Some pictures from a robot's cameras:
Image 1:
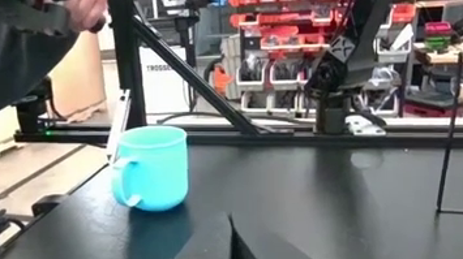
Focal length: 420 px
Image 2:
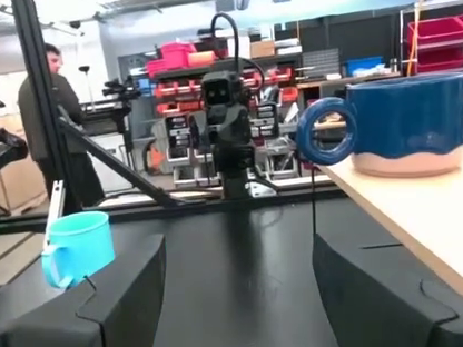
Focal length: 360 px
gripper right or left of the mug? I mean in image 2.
Left.

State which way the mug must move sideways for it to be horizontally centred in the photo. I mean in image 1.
Right.

